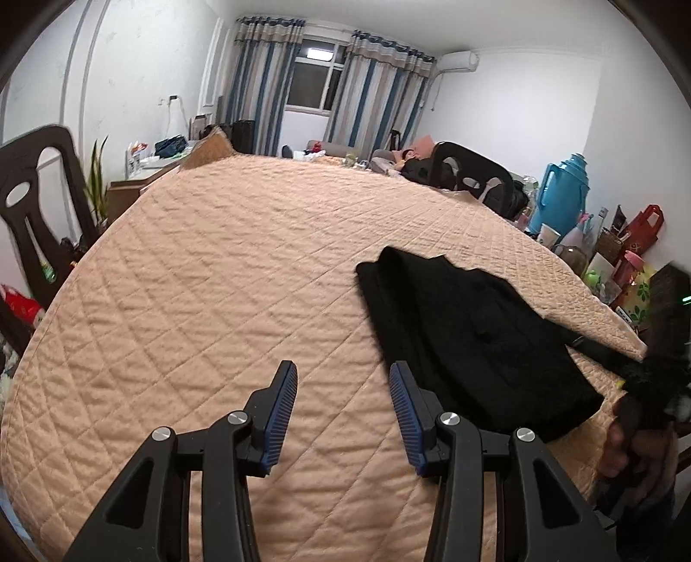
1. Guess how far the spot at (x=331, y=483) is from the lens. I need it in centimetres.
about 10.3 centimetres
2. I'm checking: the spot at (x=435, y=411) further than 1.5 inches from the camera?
yep
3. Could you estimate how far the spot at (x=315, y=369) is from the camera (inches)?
about 6.1 inches
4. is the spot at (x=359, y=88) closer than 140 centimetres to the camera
nope
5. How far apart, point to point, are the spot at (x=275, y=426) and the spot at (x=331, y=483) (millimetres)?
about 56 millimetres
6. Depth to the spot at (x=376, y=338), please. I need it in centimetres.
about 18.9 centimetres
